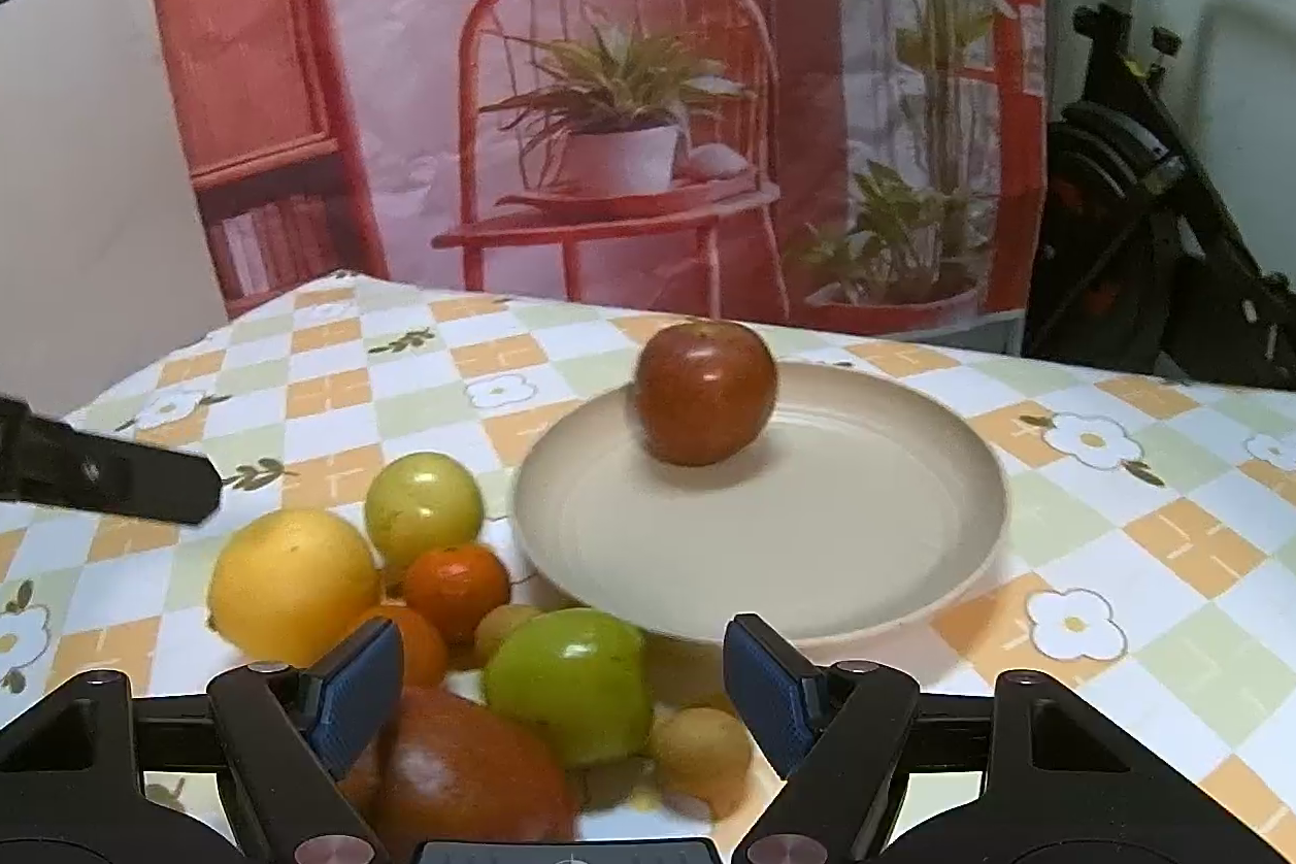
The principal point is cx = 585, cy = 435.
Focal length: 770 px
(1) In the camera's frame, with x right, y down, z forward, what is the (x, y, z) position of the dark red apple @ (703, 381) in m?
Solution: (0.058, -0.027, 0.311)
